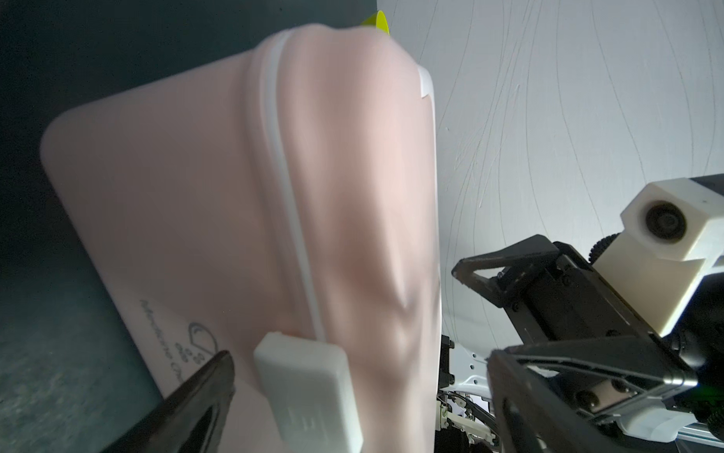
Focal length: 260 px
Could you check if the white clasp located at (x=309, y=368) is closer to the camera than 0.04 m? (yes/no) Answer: no
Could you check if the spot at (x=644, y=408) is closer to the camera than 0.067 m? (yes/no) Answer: no
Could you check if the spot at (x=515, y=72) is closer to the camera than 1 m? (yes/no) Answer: yes
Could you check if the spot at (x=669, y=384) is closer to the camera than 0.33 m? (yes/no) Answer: yes
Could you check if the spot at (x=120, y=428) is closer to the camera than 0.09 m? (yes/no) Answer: no
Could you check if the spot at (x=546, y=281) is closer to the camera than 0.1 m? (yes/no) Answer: no
